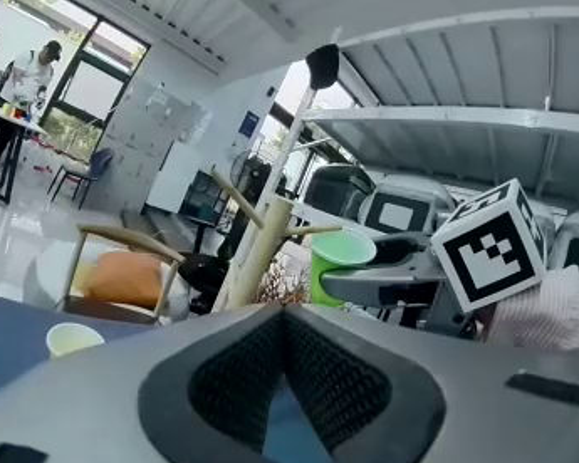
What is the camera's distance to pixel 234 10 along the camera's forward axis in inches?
87.18

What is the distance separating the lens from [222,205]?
427.1cm

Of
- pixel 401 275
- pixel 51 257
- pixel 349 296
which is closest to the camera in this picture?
pixel 401 275

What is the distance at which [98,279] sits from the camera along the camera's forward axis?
3.413 ft

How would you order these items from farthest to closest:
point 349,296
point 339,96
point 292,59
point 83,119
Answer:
1. point 339,96
2. point 83,119
3. point 292,59
4. point 349,296

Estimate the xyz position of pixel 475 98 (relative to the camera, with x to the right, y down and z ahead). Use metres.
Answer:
(0.955, -0.629, 1.003)

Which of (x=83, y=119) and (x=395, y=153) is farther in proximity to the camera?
(x=83, y=119)

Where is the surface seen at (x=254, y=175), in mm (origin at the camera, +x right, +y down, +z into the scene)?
(-603, -956, 4225)

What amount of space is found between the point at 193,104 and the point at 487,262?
4.014 metres

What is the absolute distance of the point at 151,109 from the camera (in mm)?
2884

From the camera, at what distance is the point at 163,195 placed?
3370mm

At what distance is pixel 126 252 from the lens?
1415 millimetres

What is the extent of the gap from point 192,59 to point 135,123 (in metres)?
1.482

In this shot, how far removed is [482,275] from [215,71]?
4.491 meters

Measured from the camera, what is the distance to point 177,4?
2.275 m

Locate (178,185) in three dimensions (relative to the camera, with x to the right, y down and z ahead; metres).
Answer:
(-1.626, -0.643, 3.473)

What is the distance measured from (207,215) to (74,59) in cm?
322.0

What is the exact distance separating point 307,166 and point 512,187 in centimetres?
561.0

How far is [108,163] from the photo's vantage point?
8.275ft

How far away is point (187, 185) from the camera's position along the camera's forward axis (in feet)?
11.687

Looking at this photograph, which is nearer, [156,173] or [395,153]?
[395,153]

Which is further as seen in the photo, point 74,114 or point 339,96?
point 339,96

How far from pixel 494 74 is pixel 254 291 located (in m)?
1.295
